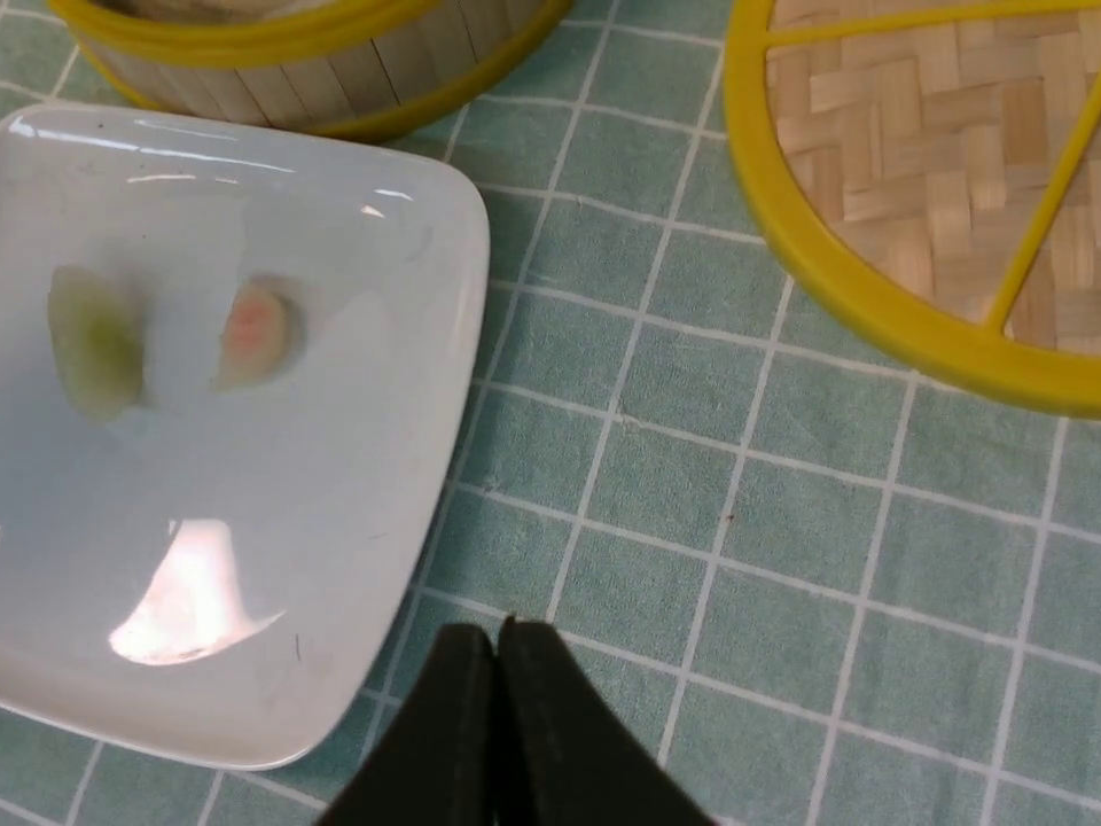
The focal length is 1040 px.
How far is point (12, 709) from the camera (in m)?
0.37
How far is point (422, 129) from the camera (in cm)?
42.5
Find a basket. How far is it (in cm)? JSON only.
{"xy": [351, 70], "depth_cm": 38.8}
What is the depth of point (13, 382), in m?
0.43
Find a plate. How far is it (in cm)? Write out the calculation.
Pixel: (132, 575)
Edge pixels: (53, 723), (259, 130)
Apparent span = sqrt((259 - 53)^2 + (723 - 130)^2) = 628 px
Real span: about 23.8 cm
Distance = focal length * real span / apparent span = 1040 * 23.8 / 628 = 39.4 cm
